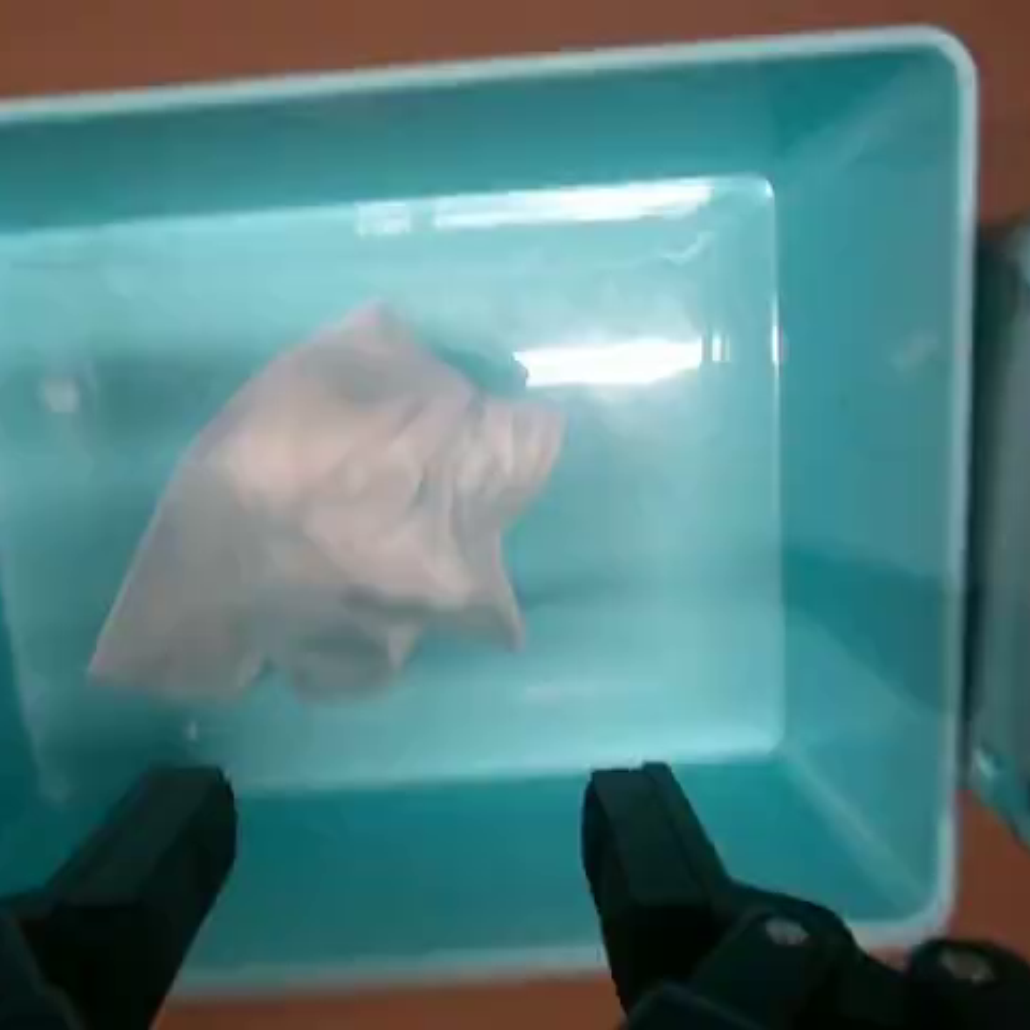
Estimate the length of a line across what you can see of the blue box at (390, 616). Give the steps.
True span ≈ 24.5 cm
Edge pixels: (349, 75), (418, 978)
Apparent span = √((418 - 349)² + (978 - 75)²) = 906 px
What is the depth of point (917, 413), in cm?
22.2
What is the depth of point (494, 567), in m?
0.298
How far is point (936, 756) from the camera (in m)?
0.225
